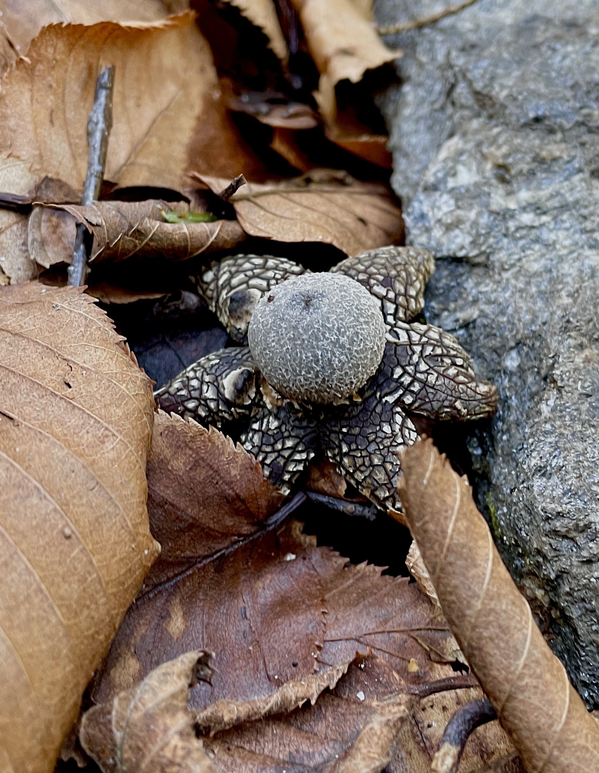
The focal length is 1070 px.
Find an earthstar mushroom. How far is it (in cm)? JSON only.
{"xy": [334, 413], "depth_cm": 18.4}
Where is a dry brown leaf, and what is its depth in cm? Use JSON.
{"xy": [275, 619], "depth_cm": 17.2}
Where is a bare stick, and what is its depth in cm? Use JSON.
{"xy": [93, 168], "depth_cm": 20.5}
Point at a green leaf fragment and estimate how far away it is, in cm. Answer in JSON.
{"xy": [188, 217], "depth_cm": 20.6}
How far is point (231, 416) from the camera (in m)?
0.186
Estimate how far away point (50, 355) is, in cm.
16.8
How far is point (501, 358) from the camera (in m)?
0.195
